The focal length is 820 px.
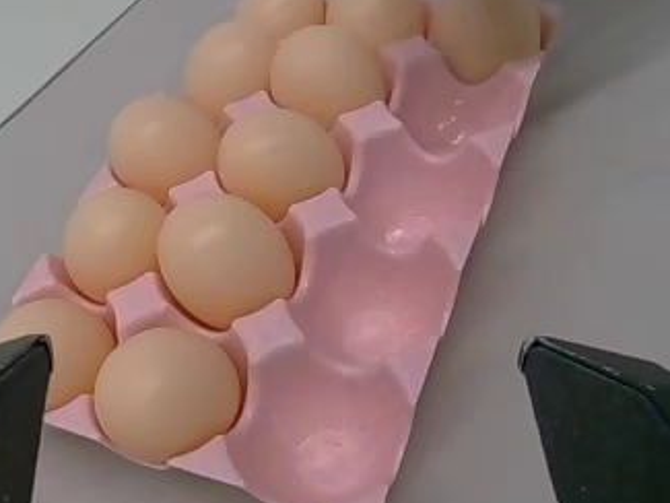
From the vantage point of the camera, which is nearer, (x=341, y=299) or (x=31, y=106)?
(x=341, y=299)

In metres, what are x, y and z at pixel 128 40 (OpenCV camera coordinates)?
(-0.104, -0.106, 0.405)

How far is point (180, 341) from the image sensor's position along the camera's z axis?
221 mm

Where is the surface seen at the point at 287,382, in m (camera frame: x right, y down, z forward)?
(-0.014, 0.038, 0.229)

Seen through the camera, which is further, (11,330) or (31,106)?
(31,106)

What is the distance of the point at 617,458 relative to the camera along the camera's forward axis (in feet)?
0.282

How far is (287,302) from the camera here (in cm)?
24.0

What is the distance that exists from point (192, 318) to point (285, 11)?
149 millimetres

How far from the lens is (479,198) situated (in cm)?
26.3

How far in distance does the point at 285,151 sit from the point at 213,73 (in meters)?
0.065

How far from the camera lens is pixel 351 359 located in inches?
9.61

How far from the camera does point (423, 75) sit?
307 mm

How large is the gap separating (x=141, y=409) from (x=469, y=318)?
0.363ft

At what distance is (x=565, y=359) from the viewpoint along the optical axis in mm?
97

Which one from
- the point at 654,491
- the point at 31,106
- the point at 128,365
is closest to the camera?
the point at 654,491

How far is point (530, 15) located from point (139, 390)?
202 millimetres

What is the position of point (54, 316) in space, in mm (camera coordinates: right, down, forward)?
(-84, 19, 232)

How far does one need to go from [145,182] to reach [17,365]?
19.8cm

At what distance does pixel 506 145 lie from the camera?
267 mm

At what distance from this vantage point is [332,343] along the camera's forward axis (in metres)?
0.247

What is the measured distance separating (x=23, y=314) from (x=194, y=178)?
0.074m

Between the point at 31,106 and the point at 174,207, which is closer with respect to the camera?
the point at 174,207

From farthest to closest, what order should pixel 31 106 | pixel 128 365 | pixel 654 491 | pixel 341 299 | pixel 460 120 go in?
pixel 31 106
pixel 460 120
pixel 341 299
pixel 128 365
pixel 654 491
